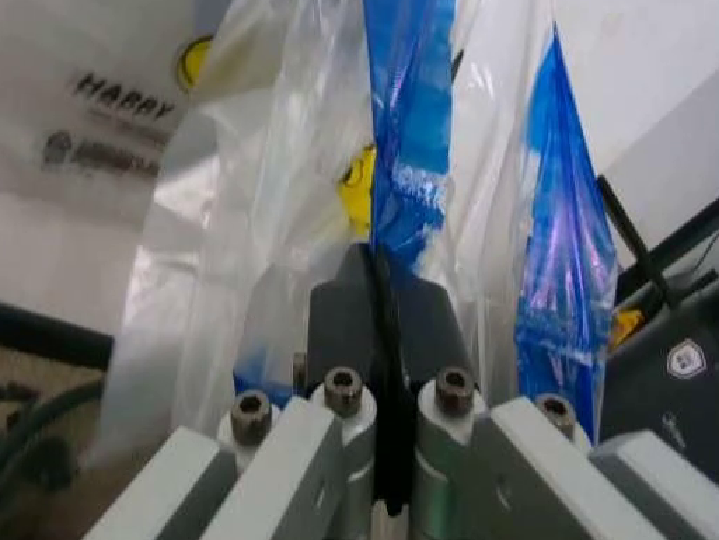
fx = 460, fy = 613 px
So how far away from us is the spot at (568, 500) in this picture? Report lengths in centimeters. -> 6.5
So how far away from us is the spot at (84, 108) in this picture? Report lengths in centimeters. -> 35.0
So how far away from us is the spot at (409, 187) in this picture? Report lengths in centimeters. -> 14.4
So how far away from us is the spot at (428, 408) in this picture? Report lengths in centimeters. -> 8.9
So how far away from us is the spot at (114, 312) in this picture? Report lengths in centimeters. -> 52.8
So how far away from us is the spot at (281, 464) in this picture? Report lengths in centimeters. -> 7.1
